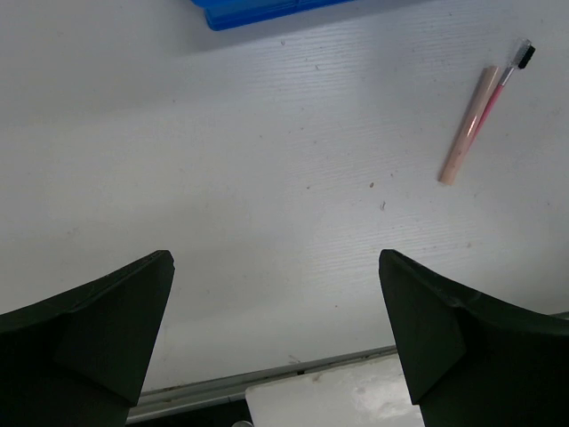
Input: Give the depth of point x=153, y=165 relative to the camera.
Output: around 35.8 cm
Input: Need depth of point x=258, y=245 from the camera.
Output: around 38.9 cm
Input: Roughly how far is point x=471, y=100 from point x=153, y=165 in the actual scene?
Output: around 34.4 cm
Input: How far apart are point x=323, y=154 and point x=300, y=215 in real space, point to point?
Output: around 7.1 cm
Input: What depth would a depth sensor at the camera report for point x=323, y=154?
Output: around 37.1 cm
